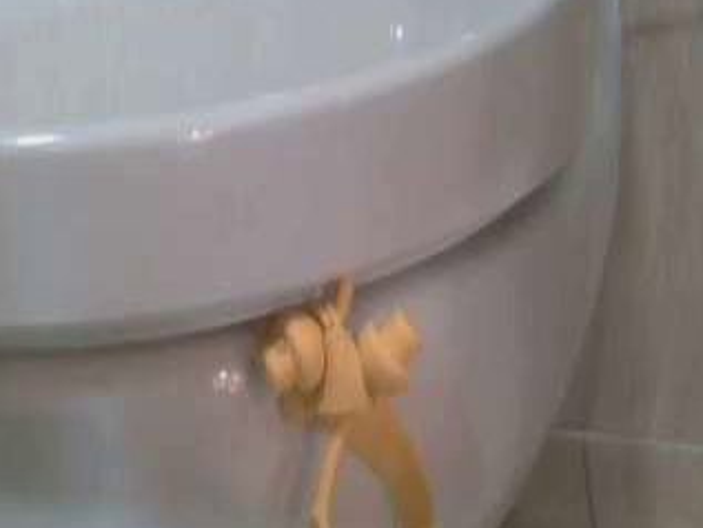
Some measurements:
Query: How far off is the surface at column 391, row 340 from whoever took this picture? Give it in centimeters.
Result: 18.0 centimeters
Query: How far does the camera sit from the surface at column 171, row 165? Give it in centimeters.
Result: 15.2 centimeters
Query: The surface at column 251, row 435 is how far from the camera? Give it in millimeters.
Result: 180 millimeters
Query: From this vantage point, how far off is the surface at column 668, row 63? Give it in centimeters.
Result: 73.7 centimeters
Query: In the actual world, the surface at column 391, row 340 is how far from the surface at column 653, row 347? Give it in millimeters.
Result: 727 millimeters
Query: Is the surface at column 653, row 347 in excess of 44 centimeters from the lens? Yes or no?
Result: yes
